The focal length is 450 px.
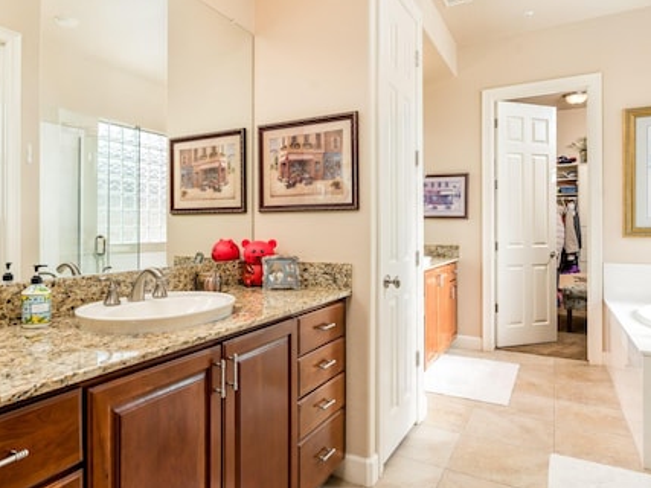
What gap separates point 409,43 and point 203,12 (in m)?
1.19

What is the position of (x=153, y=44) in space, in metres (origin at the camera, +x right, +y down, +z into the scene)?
(-0.74, -0.85, 1.88)

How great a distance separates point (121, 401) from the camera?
95 cm

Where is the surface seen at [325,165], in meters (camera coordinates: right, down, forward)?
(-0.01, -0.37, 2.18)

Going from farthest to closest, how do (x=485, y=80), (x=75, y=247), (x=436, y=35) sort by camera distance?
(x=485, y=80)
(x=436, y=35)
(x=75, y=247)

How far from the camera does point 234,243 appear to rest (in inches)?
89.4

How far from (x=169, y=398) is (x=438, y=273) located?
3095 mm

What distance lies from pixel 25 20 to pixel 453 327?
410cm

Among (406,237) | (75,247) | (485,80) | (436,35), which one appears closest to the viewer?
(75,247)

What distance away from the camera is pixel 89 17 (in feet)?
5.19

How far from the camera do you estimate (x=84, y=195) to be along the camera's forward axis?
1.55 m

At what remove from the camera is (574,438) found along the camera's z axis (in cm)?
268

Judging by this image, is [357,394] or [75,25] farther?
[357,394]

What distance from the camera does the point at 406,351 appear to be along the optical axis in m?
2.56

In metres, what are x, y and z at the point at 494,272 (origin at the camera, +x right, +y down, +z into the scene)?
(1.57, 0.27, 4.53)

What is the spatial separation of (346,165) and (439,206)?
2750 mm

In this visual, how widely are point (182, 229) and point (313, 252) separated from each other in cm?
64

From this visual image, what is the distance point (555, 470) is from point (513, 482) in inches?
11.0

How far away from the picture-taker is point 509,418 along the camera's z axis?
2.91 meters

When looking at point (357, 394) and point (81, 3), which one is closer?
point (81, 3)

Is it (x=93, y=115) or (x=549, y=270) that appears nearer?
(x=93, y=115)

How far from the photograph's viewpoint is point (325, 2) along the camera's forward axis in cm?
220

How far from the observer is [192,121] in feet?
6.99
